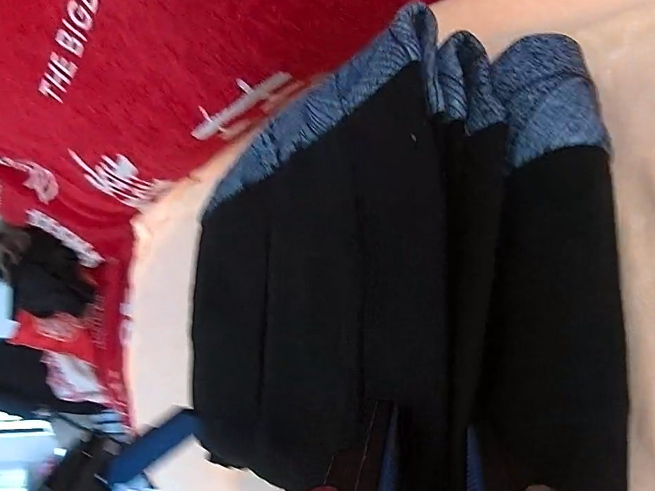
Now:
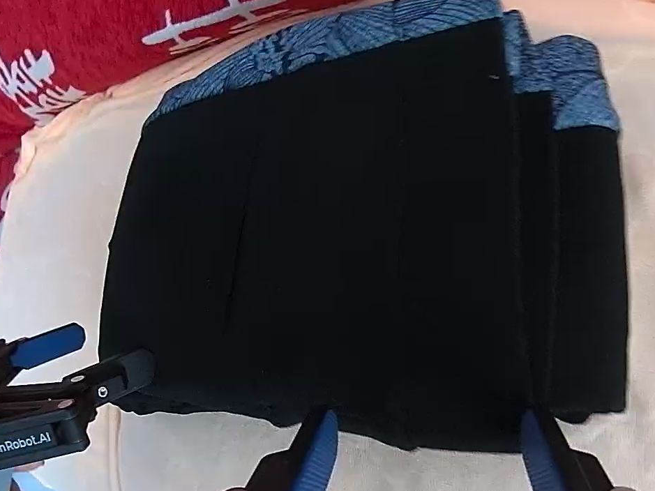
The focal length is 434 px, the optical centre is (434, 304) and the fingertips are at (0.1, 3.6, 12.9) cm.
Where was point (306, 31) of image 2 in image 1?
[288, 118]
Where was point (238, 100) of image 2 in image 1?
[252, 196]
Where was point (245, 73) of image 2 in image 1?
[255, 170]
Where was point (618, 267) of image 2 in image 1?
[612, 318]
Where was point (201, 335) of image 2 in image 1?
[248, 412]
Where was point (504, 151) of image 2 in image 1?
[436, 219]
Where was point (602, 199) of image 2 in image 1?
[587, 237]
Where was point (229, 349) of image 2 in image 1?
[265, 426]
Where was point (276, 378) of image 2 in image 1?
[294, 455]
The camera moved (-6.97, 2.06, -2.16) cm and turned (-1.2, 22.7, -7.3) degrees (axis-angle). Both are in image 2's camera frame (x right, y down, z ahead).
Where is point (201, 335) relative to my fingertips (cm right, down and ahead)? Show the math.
Match in image 1: (248, 412)
Lens distortion: noticeable, but triangulation still works here
Corrected for the turn = (248, 412) rotated by (1.2, -22.7, 7.3) degrees = (-30, 390)
Disparity in x = -30 - 201 = -231 px
Pixels from centre = -30 - 434 = -464 px
Depth = (focal length * move right - pixels from centre * move ahead) / disparity = (434 * (-6.97) - (-464) * (-2.16)) / (-231) = (-3024.98 - 1002.24) / (-231) = -4027.22 / (-231) = 17.4 cm
Right of the camera ~ -10.4 cm
Down from the camera ~ 1.4 cm
From the fingertips = (right, down, depth) - fingertips = (-10.4, 1.4, 17.4) - (0.1, 3.6, 12.9) = (-10.5, -2.2, 4.5) cm
Between the fingers? no
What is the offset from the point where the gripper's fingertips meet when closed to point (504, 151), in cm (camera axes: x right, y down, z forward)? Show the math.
Match in image 1: (436, 219)
Lens distortion: small
Corrected for the turn = (436, 219) rotated by (1.2, -22.7, 7.3) degrees = (268, 192)
Disparity in x = 268 - 504 = -236 px
Pixels from centre = 268 - 434 = -166 px
Depth = (focal length * move right - pixels from centre * move ahead) / disparity = (434 * (-6.97) - (-166) * (-2.16)) / (-236) = (-3024.98 - 358.56) / (-236) = -3383.54 / (-236) = 14.3 cm
Right of the camera ~ 2.5 cm
Down from the camera ~ -5.3 cm
From the fingertips = (right, down, depth) - fingertips = (2.5, -5.3, 14.3) - (0.1, 3.6, 12.9) = (2.4, -8.9, 1.4) cm
Between the fingers? no
